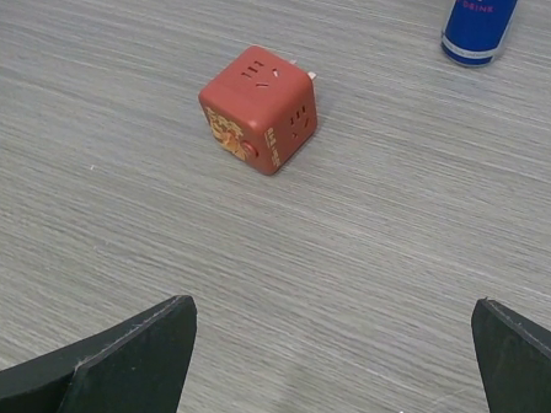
Hey, how wide's the small reddish-brown box at pixel (257, 102)?
Answer:
3.1 in
Camera distance of the small reddish-brown box at pixel (257, 102)?
Answer:
12.0 in
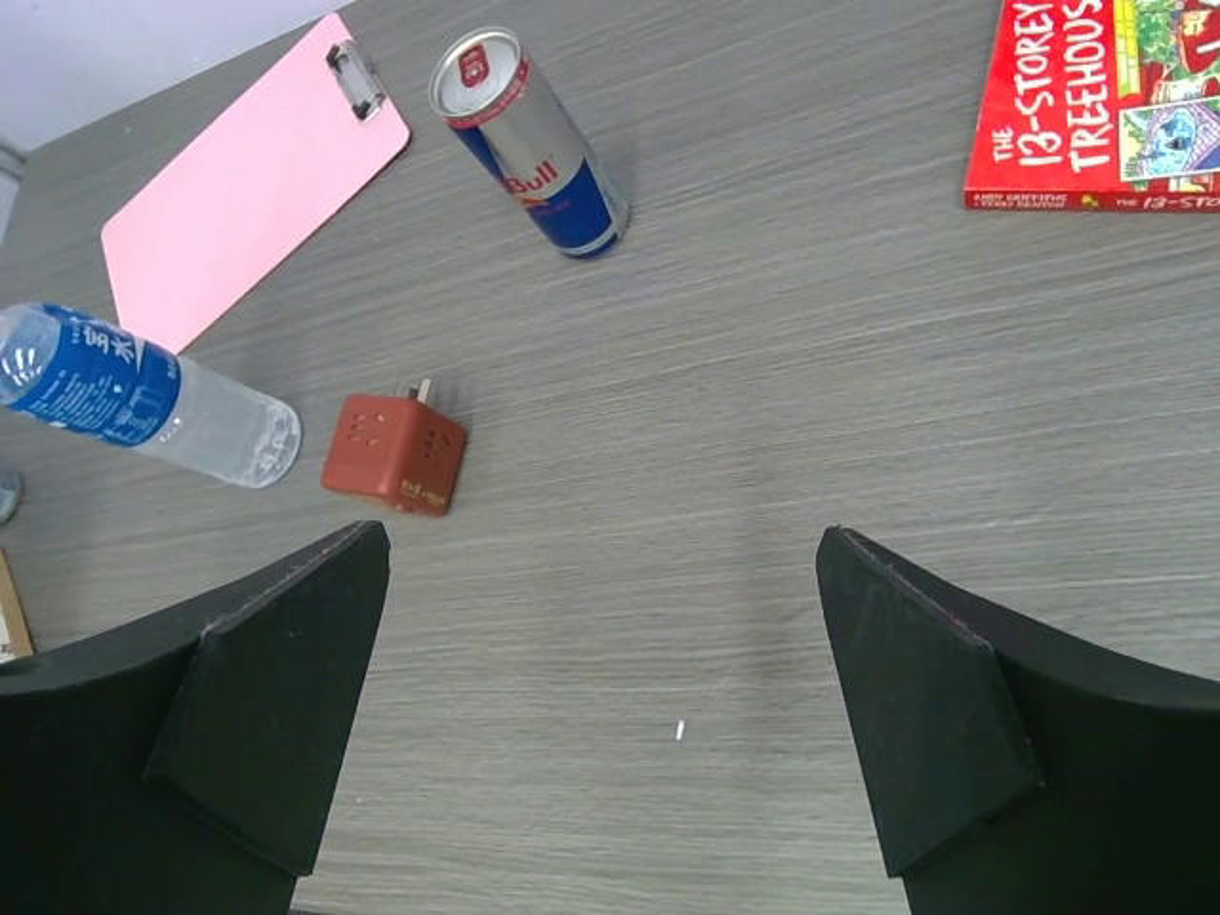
Hey, how wide's the can at pixel (492, 96)?
Answer:
1.9 in
Camera distance of the can at pixel (492, 96)?
Answer:
13.6 in
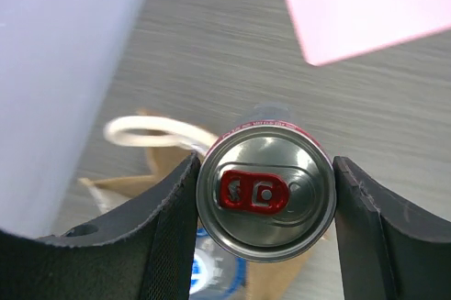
Camera distance of the can at pixel (265, 192)?
Answer:
5.1 in
